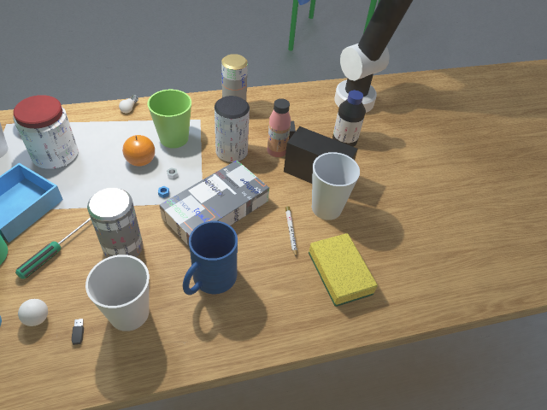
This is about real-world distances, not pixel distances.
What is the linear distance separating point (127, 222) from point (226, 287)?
18.6cm

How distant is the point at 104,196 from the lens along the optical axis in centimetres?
71.5

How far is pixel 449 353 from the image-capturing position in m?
1.48

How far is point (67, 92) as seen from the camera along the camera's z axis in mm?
2181

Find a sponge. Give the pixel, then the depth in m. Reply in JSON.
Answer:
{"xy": [342, 269], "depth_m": 0.768}

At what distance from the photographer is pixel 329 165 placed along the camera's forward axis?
0.85m

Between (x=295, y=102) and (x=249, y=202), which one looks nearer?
(x=249, y=202)

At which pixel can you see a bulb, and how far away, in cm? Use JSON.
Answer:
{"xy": [128, 104], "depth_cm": 100.9}

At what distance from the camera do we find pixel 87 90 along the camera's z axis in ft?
7.23

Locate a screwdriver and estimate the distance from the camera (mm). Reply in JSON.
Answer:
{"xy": [42, 256], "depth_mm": 757}

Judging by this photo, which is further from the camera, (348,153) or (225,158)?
(225,158)

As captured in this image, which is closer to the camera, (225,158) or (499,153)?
(225,158)

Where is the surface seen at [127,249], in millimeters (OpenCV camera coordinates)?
(-236, 73, 757)

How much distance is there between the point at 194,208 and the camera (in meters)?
0.82

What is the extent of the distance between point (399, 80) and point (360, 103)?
1.003ft

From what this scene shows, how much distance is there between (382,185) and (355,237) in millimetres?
150

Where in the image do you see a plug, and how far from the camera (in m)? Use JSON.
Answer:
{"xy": [78, 331], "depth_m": 0.692}

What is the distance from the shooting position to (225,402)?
4.391ft

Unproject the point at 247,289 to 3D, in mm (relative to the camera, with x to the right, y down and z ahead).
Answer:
(-43, 138, 766)

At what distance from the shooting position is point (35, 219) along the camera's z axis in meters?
0.82

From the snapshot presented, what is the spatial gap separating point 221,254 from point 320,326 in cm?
20.2
